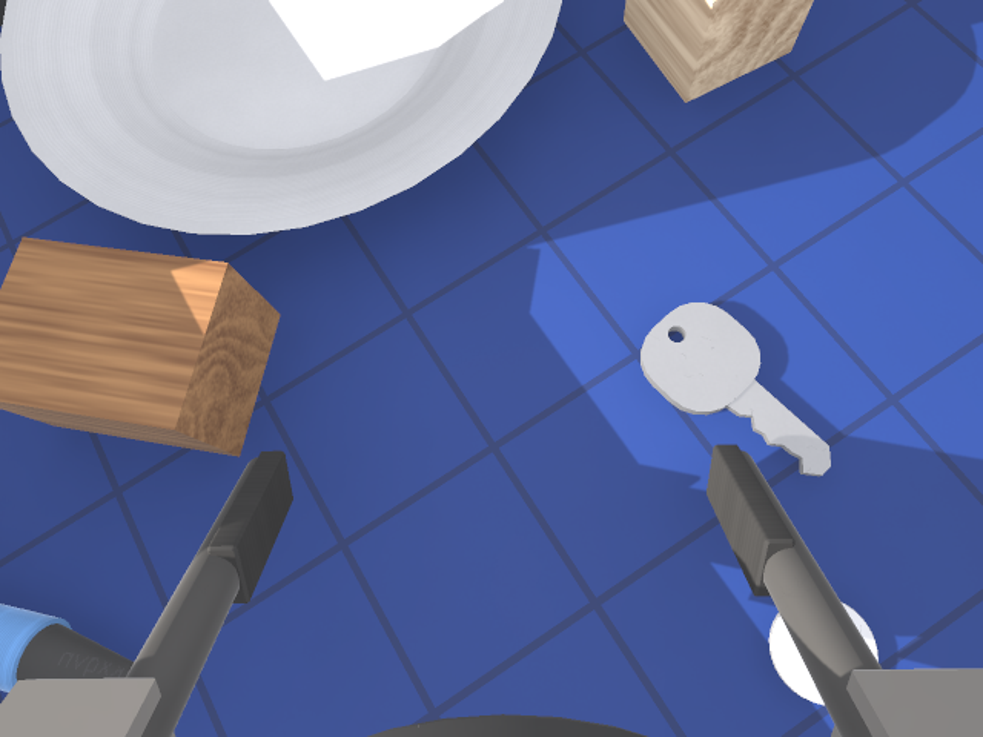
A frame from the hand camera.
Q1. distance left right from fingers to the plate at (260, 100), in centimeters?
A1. left: 6.4

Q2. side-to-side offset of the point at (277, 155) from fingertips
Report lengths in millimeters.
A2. left: 57

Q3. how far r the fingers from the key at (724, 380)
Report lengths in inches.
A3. 2.1

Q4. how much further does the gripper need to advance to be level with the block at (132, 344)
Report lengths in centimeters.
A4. 0.7

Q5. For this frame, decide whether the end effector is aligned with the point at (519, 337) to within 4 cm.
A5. Yep.

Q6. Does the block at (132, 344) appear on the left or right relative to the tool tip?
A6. left

